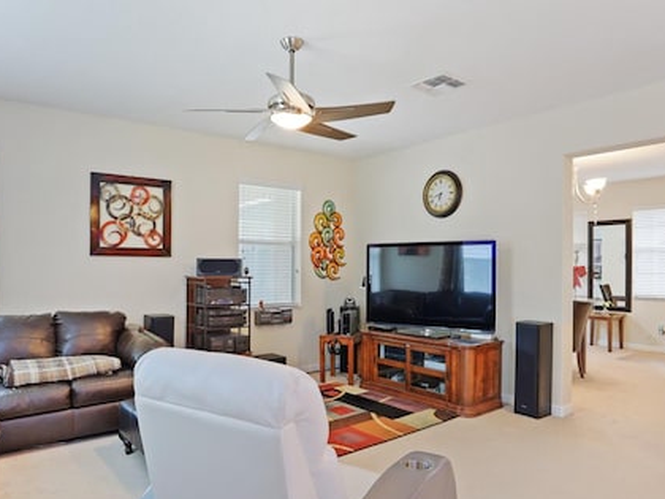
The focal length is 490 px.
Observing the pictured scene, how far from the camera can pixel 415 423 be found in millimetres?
4087

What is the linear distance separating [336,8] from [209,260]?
290 centimetres

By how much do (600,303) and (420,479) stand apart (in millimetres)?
7827

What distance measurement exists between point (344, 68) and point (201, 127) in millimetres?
2043

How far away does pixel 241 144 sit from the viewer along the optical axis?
5.48 meters

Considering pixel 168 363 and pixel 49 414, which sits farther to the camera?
pixel 49 414

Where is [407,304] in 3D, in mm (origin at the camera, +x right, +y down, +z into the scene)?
(785, 598, 5229)

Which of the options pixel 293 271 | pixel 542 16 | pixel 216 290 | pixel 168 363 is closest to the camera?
pixel 168 363

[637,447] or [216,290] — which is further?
[216,290]

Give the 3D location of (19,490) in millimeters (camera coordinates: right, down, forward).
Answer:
(-1825, 1404, 2706)

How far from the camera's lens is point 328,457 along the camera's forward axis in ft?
4.33

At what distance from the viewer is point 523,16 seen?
2.81 m

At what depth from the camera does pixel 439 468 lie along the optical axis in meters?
1.62

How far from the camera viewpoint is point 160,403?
1371 mm

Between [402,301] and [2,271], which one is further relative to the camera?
[402,301]

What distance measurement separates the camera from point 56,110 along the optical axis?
4.32 m

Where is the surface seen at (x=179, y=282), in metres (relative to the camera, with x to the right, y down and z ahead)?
(-1.60, 0.35, 5.02)

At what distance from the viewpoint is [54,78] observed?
361 centimetres

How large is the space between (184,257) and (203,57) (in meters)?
2.35

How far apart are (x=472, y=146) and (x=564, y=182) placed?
1.03 metres

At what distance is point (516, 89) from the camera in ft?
13.0

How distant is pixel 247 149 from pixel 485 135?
99.5 inches

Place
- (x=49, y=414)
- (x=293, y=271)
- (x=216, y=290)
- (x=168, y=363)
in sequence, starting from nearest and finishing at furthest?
(x=168, y=363), (x=49, y=414), (x=216, y=290), (x=293, y=271)
